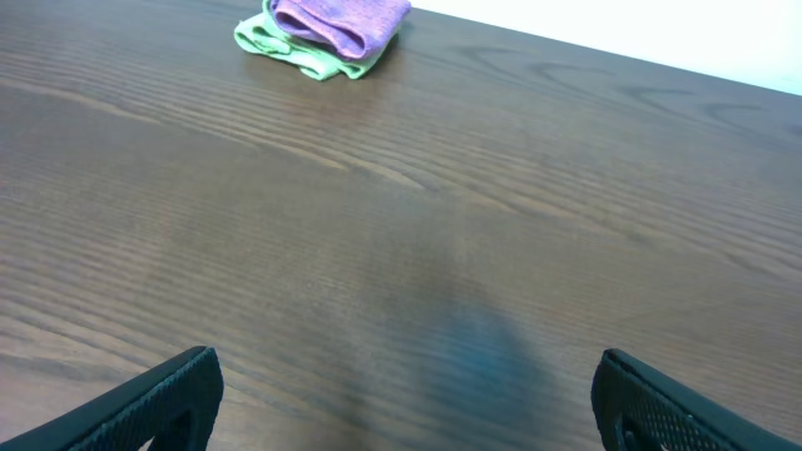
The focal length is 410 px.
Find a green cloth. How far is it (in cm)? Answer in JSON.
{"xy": [263, 39], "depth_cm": 39.3}
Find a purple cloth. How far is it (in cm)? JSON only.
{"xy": [348, 24], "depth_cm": 37.0}
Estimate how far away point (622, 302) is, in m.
0.270
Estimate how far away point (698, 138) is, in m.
0.425
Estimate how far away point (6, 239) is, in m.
0.239
